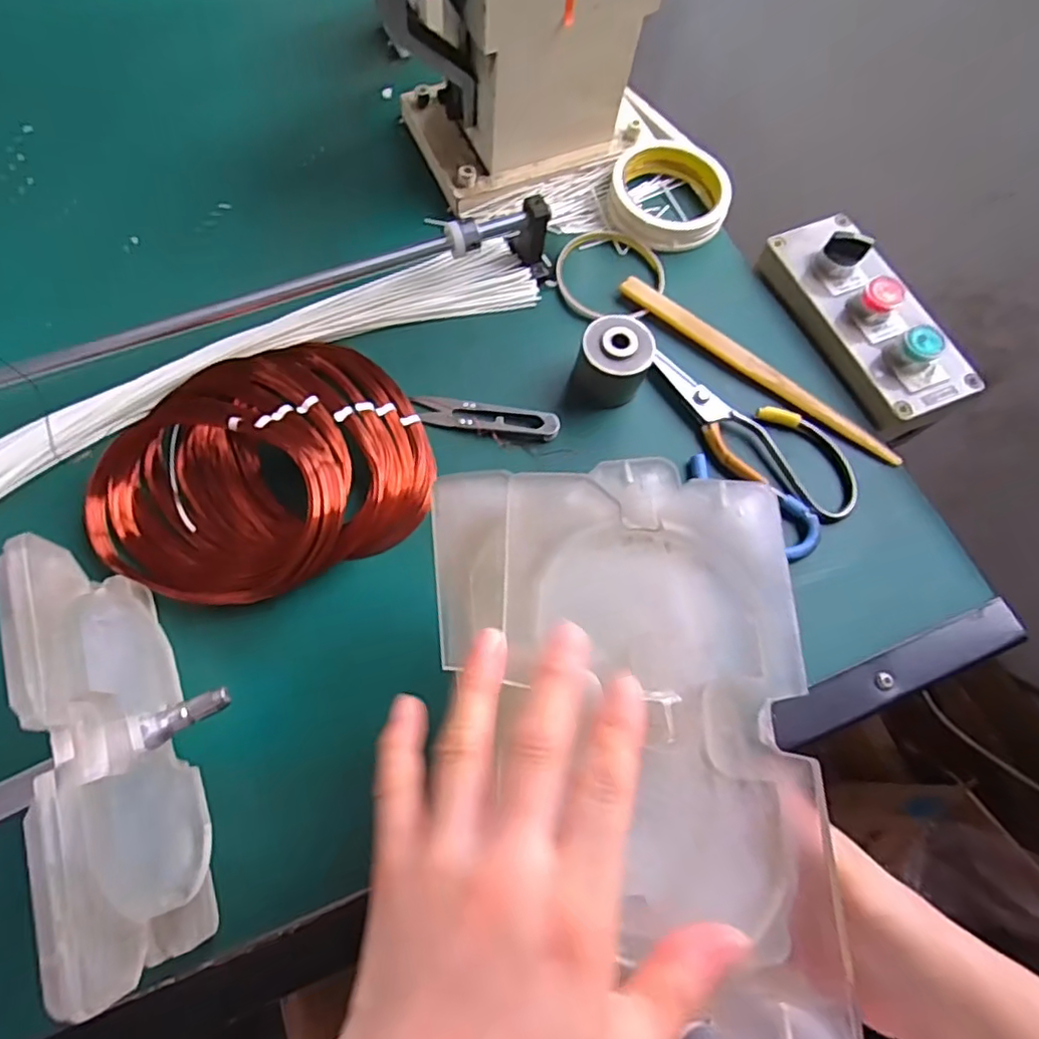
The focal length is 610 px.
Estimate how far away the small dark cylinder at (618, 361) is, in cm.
41.7
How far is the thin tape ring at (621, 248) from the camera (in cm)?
46.3
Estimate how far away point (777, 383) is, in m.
0.427
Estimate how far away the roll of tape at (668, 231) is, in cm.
48.0
